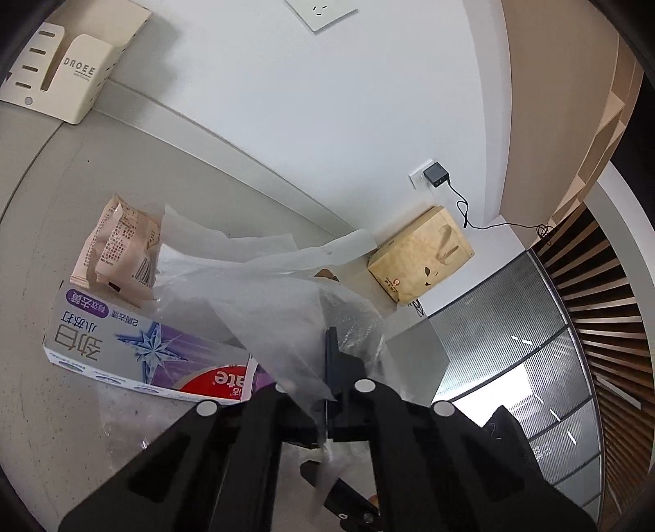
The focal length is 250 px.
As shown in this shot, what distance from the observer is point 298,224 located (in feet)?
1.931

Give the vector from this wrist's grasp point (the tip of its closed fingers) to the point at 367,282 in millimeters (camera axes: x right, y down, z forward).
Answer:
(127, -3, 652)

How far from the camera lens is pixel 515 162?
754mm

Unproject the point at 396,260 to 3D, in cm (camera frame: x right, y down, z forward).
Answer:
(24.1, -4.1, 84.7)

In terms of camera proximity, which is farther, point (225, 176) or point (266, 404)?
point (225, 176)

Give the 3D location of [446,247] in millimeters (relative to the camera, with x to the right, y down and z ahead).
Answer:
(410, -85, 791)

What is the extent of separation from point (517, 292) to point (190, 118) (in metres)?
3.302

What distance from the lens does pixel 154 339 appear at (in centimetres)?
13.4

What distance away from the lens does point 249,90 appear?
1.059 feet

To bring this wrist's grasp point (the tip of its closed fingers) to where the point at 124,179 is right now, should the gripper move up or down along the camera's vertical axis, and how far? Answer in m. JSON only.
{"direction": "up", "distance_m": 0.148}

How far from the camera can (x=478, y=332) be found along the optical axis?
2611 mm

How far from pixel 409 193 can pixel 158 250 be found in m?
0.753

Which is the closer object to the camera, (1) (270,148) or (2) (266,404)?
(2) (266,404)

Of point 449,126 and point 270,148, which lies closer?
point 270,148

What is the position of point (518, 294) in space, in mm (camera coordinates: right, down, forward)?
(2306, 267, 2389)

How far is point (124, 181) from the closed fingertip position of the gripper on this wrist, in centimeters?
29.4

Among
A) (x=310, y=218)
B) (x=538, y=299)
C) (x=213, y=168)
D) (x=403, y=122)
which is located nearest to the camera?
(x=213, y=168)

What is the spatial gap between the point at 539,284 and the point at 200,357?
3.400 meters

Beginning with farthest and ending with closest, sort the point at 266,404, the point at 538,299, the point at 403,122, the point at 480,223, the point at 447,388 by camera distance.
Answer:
the point at 447,388 > the point at 538,299 > the point at 480,223 > the point at 403,122 > the point at 266,404

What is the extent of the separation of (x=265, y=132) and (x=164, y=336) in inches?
15.93

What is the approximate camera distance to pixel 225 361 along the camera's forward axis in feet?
0.552

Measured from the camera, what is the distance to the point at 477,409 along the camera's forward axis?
7.895 ft

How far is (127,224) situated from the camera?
6.05 inches

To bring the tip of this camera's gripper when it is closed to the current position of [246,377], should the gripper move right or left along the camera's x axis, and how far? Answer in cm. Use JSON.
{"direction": "left", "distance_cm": 6.1}

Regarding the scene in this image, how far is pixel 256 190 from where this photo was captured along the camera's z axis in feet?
1.656

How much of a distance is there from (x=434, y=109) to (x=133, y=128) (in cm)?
63.8

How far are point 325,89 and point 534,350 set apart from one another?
3.313m
